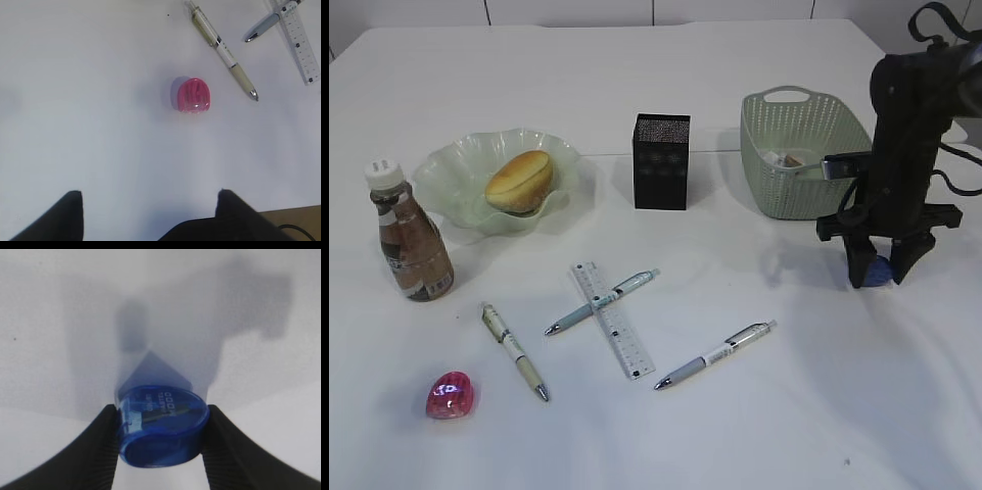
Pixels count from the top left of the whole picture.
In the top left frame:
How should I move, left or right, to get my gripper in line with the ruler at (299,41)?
right
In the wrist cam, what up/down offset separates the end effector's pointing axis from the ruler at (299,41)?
4.6 centimetres up
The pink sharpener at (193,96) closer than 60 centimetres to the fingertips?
yep
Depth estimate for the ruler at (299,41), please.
approximately 39.1 centimetres
